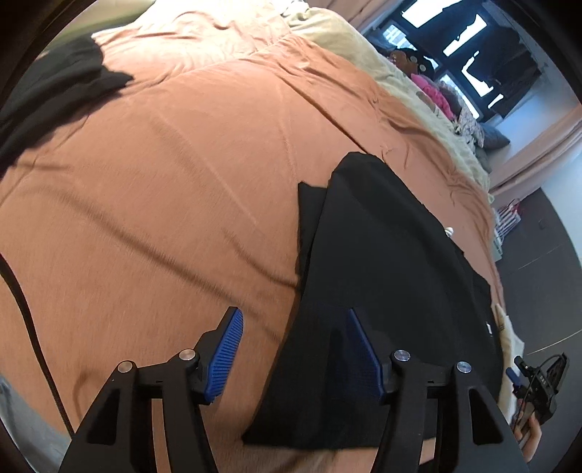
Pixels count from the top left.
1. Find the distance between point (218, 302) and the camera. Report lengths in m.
0.135
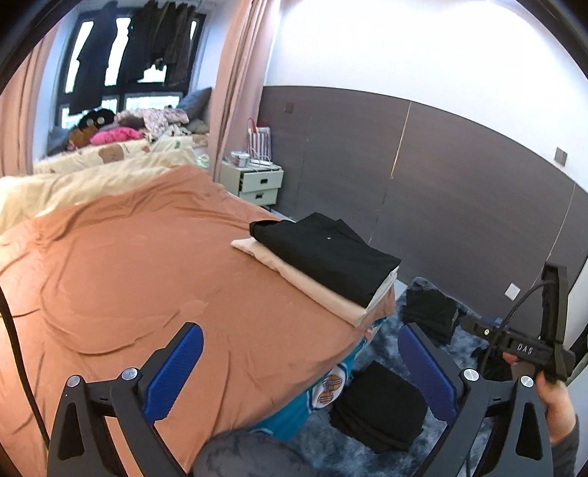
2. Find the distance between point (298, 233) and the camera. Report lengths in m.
0.652
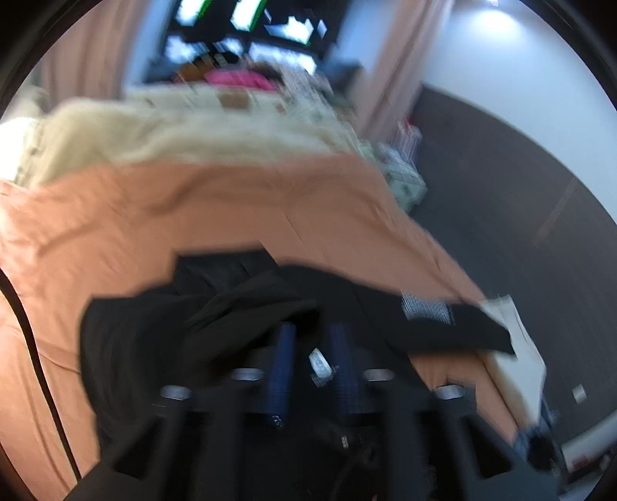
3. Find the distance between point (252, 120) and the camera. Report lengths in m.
0.729
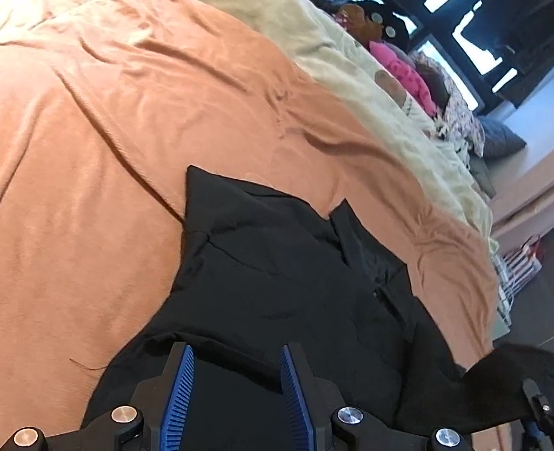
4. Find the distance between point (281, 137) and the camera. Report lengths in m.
0.517
